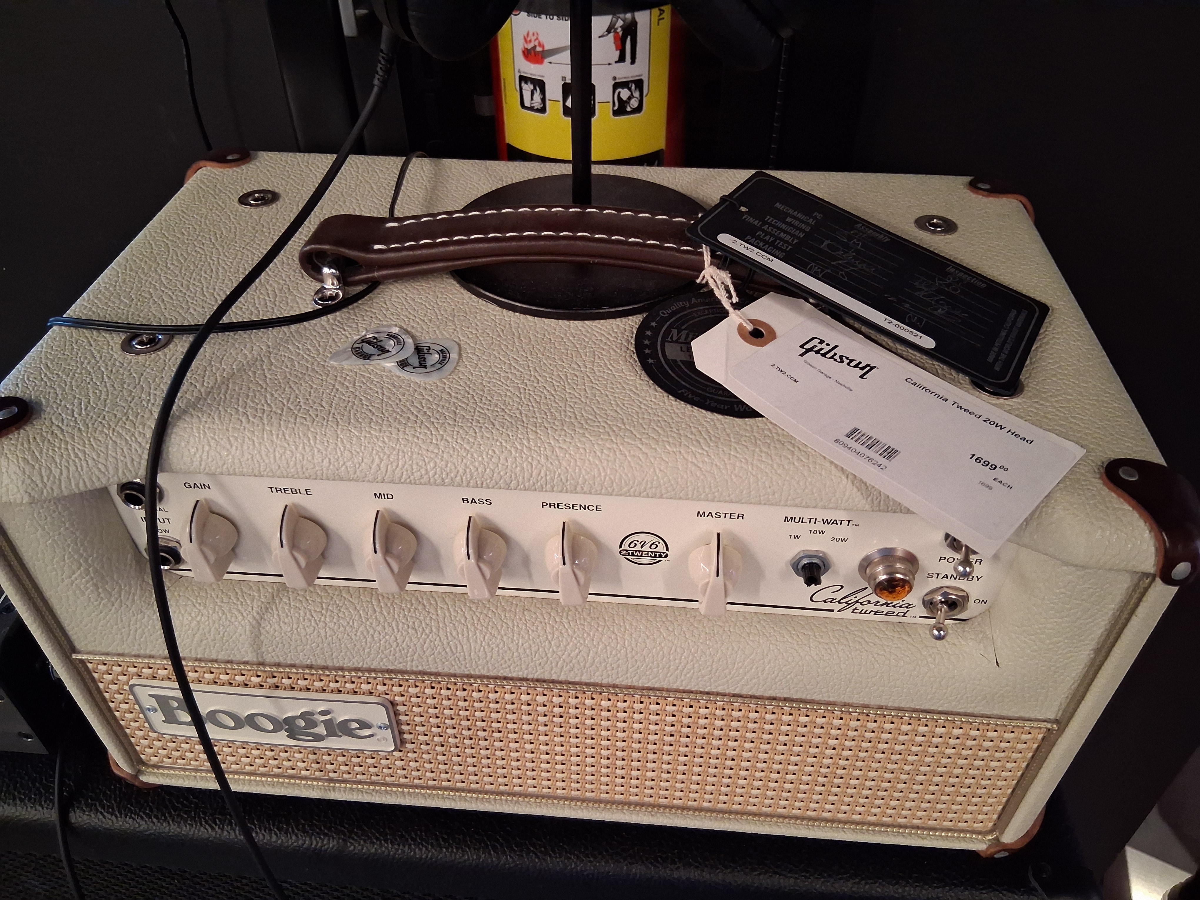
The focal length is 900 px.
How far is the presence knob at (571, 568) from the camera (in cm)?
29.7
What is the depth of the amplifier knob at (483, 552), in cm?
29.9
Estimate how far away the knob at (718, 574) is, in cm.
29.4
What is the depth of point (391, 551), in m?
0.29
